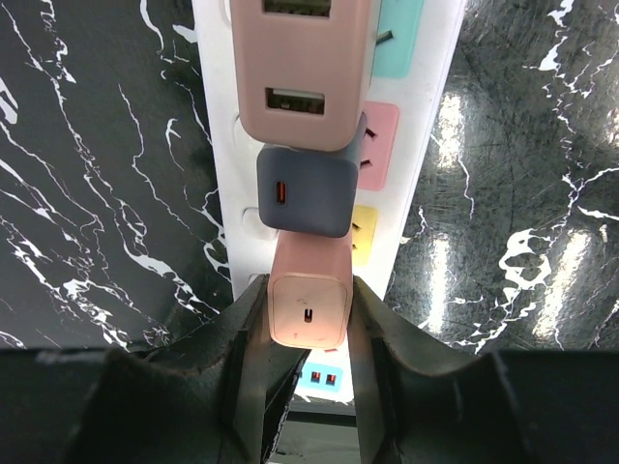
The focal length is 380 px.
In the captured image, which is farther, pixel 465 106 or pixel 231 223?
pixel 231 223

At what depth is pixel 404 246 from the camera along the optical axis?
19.9 centimetres

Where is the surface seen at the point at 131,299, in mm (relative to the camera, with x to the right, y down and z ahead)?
(-133, 46, 275)

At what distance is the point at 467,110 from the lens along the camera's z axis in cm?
14.7

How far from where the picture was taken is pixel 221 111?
138 mm

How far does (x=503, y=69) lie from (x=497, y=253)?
93mm

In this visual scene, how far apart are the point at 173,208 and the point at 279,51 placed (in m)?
0.146

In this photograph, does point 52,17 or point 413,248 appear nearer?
point 52,17

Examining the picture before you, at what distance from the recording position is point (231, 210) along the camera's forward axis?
0.164 meters

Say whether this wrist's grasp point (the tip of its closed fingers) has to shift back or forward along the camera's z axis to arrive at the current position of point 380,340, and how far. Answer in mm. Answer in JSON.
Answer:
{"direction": "back", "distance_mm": 65}

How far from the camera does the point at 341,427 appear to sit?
1.196 ft

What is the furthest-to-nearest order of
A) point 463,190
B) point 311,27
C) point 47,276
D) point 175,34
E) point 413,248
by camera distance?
1. point 47,276
2. point 413,248
3. point 463,190
4. point 175,34
5. point 311,27

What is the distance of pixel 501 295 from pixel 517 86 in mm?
118

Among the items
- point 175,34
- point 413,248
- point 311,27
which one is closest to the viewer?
point 311,27

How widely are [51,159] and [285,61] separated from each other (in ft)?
0.575

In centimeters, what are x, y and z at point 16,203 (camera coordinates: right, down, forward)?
(-17.9, -2.0, 22.5)

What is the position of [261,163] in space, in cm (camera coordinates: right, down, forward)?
(-1.4, -2.0, 10.6)

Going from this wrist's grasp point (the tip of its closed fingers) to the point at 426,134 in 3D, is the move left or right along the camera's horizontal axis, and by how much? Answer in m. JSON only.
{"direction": "right", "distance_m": 0.041}

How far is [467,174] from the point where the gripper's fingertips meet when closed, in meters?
0.085

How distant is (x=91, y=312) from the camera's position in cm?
29.8

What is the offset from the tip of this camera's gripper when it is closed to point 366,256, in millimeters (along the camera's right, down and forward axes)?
(25, -10, 17)

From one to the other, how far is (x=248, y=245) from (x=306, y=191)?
73 millimetres

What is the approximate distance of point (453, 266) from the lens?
0.202 meters

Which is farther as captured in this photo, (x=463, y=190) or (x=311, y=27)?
(x=463, y=190)

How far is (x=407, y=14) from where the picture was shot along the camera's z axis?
10.8 centimetres

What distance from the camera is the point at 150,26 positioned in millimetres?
145

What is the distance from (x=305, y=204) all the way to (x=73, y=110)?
0.137 m
